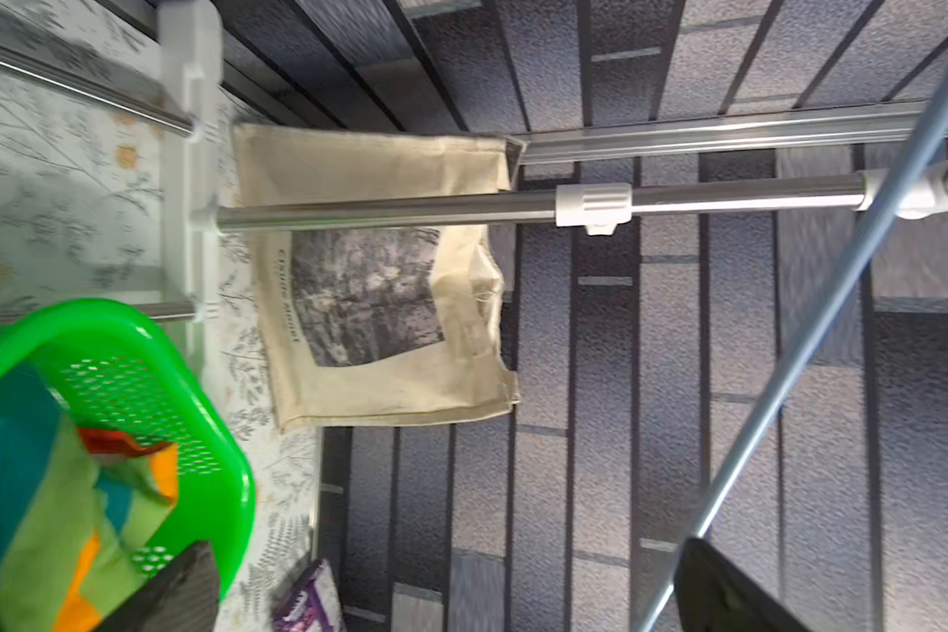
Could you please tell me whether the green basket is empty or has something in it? It has colourful fabric in it.
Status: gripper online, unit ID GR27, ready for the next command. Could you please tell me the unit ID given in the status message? The unit ID is GR27.
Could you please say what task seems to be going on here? Apparently handling laundry at a drying rack.
Forward gap along the tool axis between gripper tips and the green perforated plastic basket at (85, 325)? (Unit: meters) 0.184 metres
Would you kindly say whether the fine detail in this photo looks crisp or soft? Somewhat soft and smudged.
